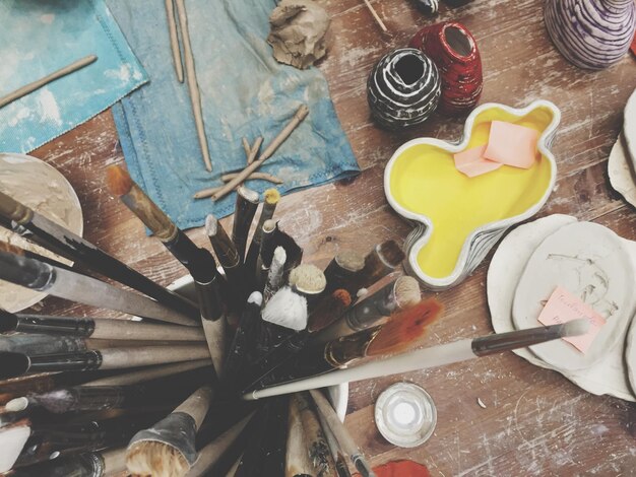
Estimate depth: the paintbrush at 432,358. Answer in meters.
0.567 m
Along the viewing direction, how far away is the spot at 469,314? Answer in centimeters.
87.4 cm
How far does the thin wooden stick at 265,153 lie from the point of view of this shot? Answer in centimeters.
90.0 cm
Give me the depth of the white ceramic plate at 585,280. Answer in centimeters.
86.3 cm
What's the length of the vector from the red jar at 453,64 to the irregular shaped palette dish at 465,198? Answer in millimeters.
142 mm
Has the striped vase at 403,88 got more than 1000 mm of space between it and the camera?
no
